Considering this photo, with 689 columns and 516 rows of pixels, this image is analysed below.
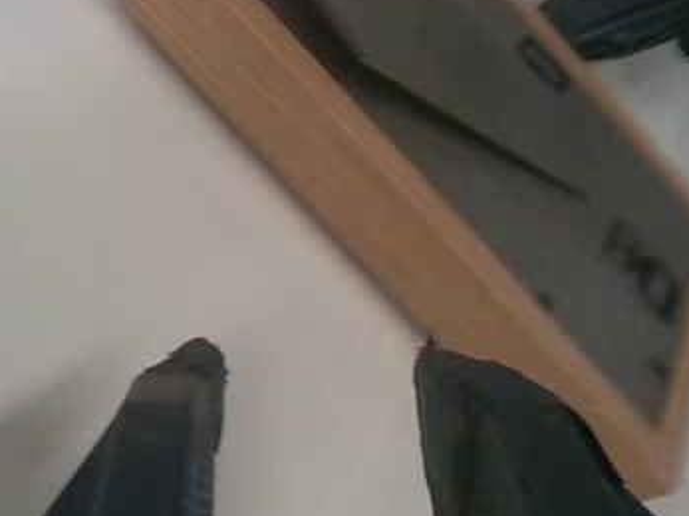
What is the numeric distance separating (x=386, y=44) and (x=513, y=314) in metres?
0.070

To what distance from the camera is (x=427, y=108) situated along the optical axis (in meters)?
0.195

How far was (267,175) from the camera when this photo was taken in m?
0.191

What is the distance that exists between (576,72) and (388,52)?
0.304ft

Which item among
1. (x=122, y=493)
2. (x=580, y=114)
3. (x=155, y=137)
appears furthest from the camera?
(x=580, y=114)

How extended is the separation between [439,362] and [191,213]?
0.306ft

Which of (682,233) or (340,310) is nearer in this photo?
(340,310)

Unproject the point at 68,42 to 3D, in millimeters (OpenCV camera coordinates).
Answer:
(-62, -49, 173)

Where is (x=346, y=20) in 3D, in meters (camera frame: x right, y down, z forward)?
(0.000, -0.056, 0.188)

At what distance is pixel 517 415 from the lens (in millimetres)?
76

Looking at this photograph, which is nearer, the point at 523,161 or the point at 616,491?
the point at 616,491

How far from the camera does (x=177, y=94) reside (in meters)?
0.185

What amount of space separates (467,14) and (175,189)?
10.7 cm

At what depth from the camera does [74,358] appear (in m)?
0.135

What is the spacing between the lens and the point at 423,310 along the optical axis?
0.615ft

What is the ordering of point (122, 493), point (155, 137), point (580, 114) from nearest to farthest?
point (122, 493) < point (155, 137) < point (580, 114)

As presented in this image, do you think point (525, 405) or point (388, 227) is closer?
point (525, 405)

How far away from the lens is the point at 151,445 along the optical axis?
6.9cm

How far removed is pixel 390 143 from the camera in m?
0.180

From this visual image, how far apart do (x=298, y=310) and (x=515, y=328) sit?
1.92 inches

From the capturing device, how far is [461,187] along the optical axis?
19.0cm

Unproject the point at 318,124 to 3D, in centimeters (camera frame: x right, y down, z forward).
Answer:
(-0.6, -3.0, 17.6)
